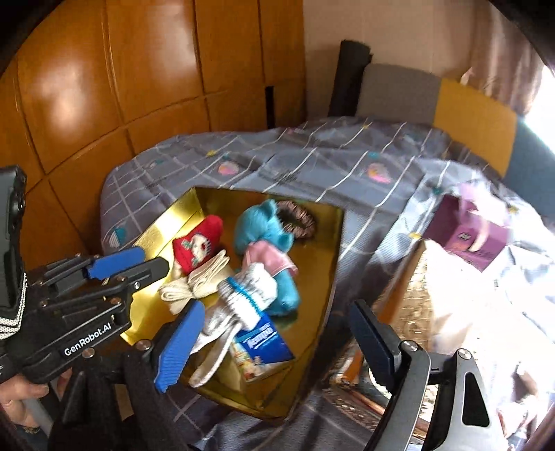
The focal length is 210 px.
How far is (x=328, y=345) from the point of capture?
21.3 cm

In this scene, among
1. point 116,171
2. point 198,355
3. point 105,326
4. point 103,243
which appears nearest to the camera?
point 105,326

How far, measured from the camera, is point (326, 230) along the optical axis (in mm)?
325

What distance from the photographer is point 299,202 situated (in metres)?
0.316

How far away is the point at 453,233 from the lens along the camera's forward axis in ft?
0.584

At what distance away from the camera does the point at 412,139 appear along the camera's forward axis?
21.49 inches

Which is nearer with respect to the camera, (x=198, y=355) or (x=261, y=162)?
(x=198, y=355)

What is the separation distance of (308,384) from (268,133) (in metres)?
0.717

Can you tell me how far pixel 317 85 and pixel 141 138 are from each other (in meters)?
1.144

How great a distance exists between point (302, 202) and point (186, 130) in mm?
817

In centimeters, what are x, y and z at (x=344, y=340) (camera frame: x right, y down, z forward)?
(7.8, 11.1, 21.3)

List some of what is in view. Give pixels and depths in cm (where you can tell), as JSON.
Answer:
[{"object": "blue tissue pack", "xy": [264, 343], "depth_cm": 18.8}, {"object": "blue band", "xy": [245, 293]}, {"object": "brown scrunchie", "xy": [298, 219], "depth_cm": 31.5}]

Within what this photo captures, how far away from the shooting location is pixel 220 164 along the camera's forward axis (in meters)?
0.530

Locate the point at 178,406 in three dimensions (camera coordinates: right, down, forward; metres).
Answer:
(-0.109, 0.185, 0.168)

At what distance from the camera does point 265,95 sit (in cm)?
101.0

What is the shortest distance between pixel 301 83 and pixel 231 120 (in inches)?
24.18

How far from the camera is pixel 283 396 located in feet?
0.579

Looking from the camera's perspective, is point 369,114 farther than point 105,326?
Yes
